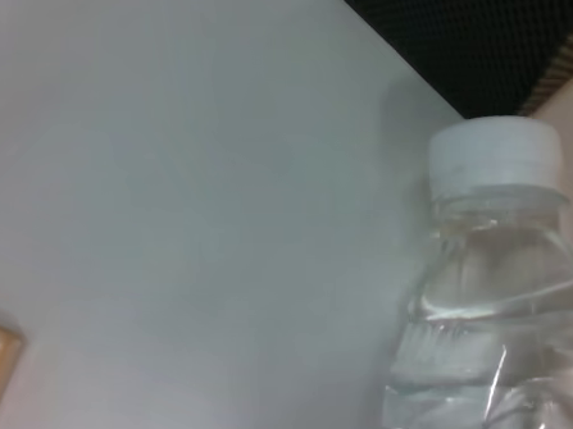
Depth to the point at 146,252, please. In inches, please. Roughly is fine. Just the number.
9
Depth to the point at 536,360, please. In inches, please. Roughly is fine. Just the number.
7
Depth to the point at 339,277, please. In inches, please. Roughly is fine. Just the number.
9
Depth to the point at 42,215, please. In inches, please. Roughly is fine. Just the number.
9
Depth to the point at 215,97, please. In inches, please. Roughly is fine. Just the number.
9
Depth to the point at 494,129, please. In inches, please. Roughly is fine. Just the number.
7
